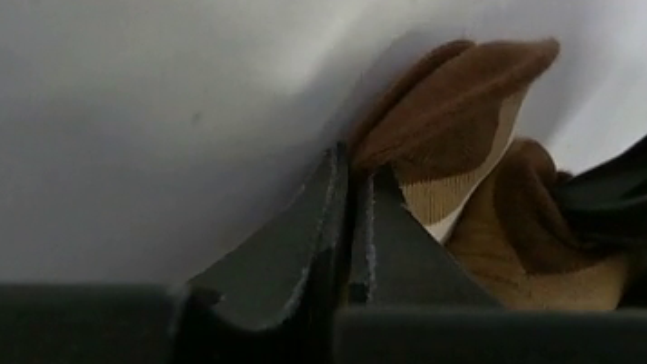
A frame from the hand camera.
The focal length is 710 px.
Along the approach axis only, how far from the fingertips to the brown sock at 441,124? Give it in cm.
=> Approximately 1.0 centimetres
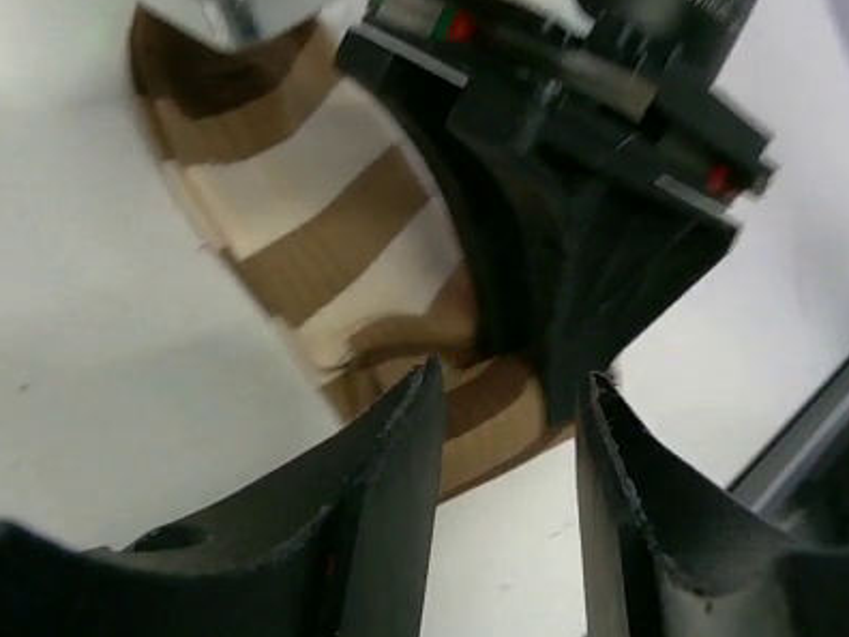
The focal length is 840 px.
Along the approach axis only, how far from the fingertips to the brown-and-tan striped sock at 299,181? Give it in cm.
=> Approximately 9.5 centimetres
